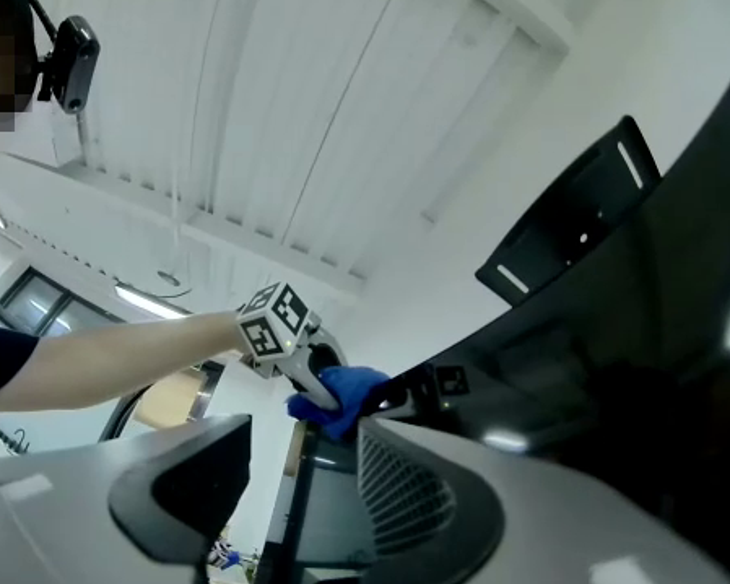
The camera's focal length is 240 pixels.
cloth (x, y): <345, 389>
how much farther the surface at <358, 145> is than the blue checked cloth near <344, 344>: not in the image
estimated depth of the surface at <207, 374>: 7.9 feet
